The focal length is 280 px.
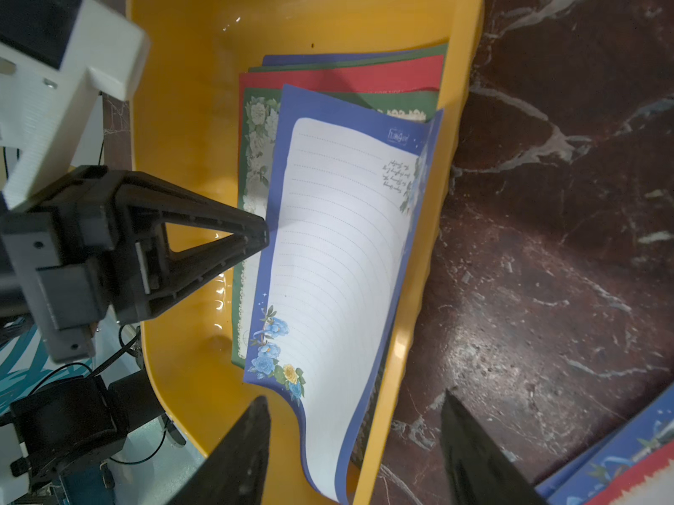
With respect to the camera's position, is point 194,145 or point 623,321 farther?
point 194,145

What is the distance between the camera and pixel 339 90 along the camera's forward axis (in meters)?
0.189

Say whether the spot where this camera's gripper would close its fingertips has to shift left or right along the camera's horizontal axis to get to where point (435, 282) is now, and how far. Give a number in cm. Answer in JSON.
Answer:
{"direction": "right", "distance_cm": 5.7}

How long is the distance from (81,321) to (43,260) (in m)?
0.028

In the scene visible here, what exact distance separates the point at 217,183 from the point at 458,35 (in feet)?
0.796

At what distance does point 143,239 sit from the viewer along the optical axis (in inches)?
5.90

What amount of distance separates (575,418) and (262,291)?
214 millimetres

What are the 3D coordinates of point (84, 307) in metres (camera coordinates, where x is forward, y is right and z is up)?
(0.128, -0.107, -0.022)

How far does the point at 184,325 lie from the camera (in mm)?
303

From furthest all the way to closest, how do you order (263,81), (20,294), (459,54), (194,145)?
(194,145), (263,81), (20,294), (459,54)

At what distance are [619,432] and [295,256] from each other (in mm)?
200

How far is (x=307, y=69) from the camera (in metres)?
0.203

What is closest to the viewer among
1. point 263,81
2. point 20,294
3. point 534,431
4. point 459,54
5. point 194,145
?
point 459,54

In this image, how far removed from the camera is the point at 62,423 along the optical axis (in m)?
0.307

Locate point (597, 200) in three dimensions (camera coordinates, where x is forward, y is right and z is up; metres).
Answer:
(0.127, 0.123, 0.023)

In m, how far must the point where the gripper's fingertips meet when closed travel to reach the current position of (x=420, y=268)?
0.052

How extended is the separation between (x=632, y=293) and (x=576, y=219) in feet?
0.128

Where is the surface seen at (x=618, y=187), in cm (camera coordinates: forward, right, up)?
(12.1, 12.9, 2.8)

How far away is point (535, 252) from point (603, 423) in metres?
0.087

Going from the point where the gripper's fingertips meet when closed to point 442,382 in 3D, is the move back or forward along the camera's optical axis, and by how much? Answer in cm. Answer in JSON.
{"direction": "forward", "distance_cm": 9.1}

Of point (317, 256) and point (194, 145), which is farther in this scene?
point (194, 145)

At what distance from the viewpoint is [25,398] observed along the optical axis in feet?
1.029

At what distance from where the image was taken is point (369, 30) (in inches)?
6.88

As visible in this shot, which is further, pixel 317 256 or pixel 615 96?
pixel 317 256

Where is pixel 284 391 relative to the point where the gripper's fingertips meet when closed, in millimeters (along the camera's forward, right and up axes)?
(148, -49, -60)

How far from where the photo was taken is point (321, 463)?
0.618ft

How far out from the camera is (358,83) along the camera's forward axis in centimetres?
18.0
